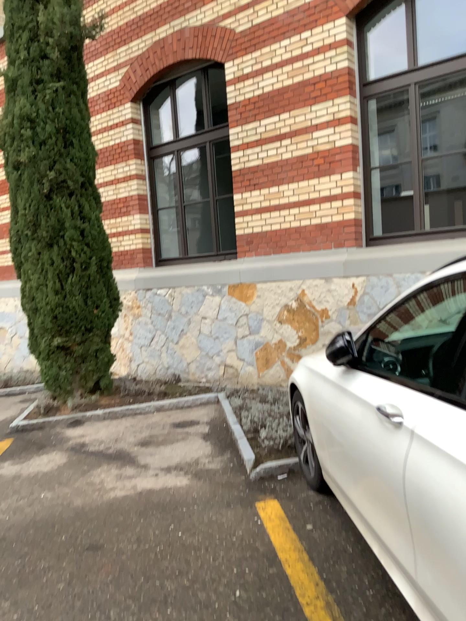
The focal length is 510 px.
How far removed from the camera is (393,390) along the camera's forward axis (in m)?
1.91

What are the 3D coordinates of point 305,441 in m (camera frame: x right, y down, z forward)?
(0.47, 0.87, 3.25)

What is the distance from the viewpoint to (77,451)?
15.2 feet

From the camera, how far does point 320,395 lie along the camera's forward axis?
2.78 meters

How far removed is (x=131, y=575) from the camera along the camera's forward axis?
2604mm

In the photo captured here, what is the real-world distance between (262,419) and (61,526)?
1.81 meters

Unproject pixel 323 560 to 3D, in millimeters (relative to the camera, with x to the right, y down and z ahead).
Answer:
(452, 1277, 2559)

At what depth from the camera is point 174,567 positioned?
104 inches

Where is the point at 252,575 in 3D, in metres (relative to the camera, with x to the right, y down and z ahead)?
(0.10, 1.32, 2.51)

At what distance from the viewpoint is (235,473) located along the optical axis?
3816 millimetres

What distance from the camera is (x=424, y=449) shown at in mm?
1525

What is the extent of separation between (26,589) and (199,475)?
1.50m

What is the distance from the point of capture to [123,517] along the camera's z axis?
3.26 meters

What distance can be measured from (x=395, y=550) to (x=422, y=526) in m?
0.41

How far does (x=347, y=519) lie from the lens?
9.43ft
